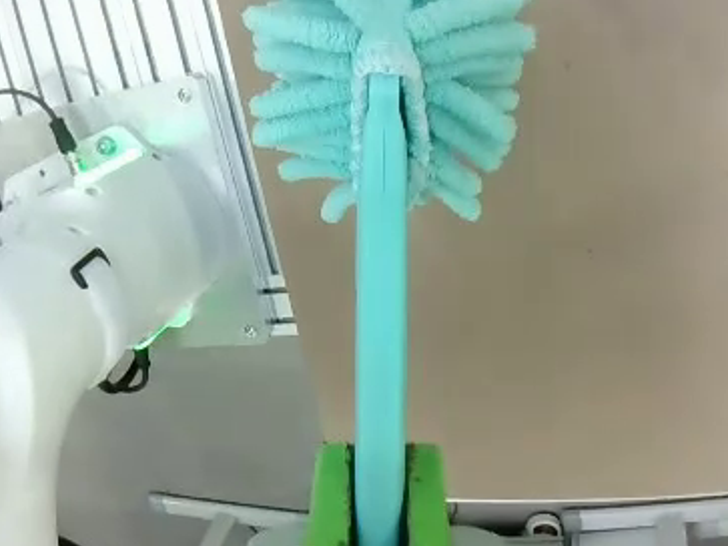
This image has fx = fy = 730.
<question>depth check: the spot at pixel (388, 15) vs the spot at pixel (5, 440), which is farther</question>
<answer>The spot at pixel (5, 440) is farther.</answer>
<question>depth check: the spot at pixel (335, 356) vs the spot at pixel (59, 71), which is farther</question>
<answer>The spot at pixel (59, 71) is farther.</answer>
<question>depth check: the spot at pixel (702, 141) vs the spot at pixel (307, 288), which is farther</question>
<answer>The spot at pixel (307, 288) is farther.</answer>
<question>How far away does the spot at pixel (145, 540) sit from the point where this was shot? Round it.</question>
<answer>It's 202 cm away.</answer>
